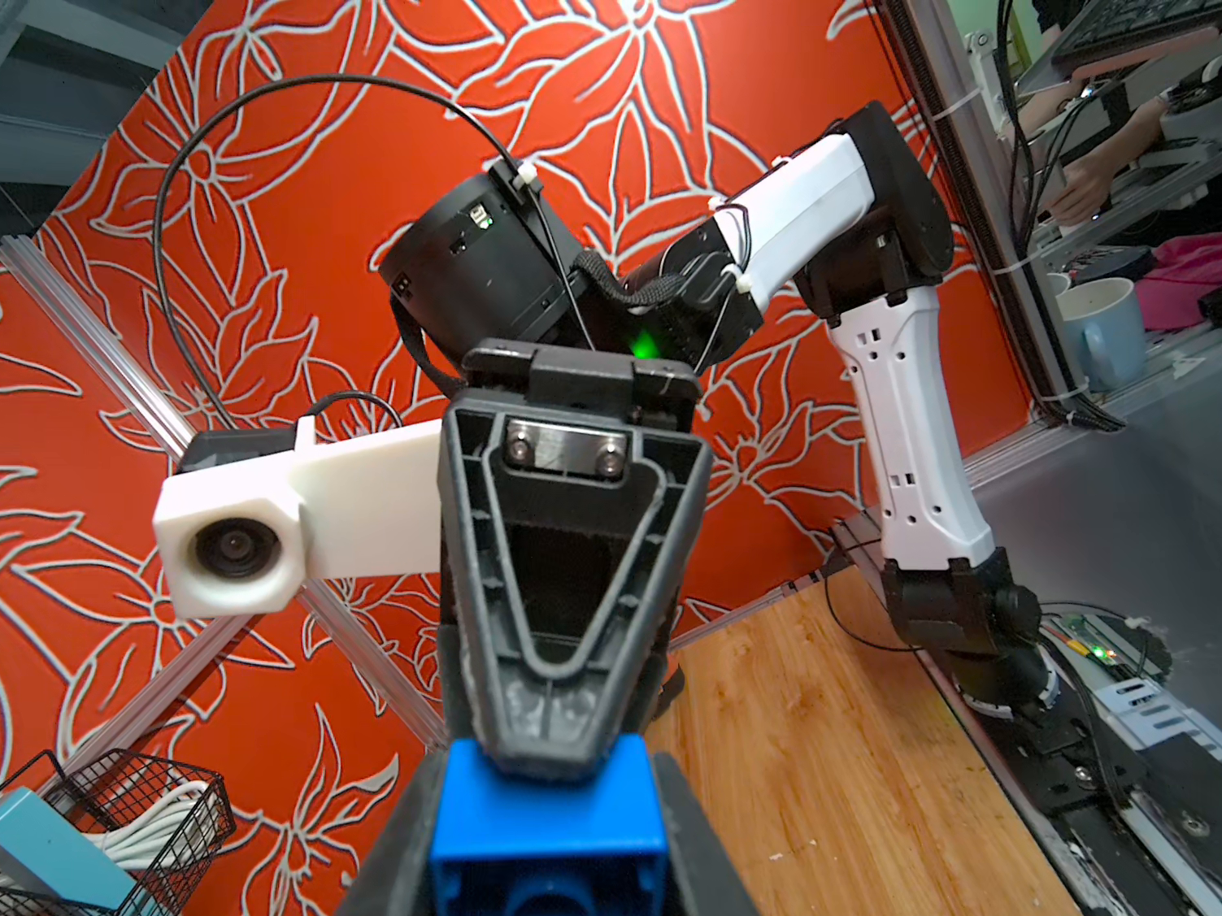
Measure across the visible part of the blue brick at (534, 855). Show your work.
Real span ≈ 2.9 cm
Opposite edges: (431, 855), (667, 855)
Span in pixels = 667 − 431 = 236 px
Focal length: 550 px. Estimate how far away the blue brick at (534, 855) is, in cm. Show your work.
Depth = focal length × real span ÷ span in pixels = 550 × 2.9 ÷ 236 = 6.8 cm
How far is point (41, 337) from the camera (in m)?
0.74
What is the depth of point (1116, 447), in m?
0.57
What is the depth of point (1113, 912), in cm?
32.9
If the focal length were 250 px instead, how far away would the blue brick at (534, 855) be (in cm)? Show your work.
Depth = focal length × real span ÷ span in pixels = 250 × 2.9 ÷ 236 = 3.1 cm
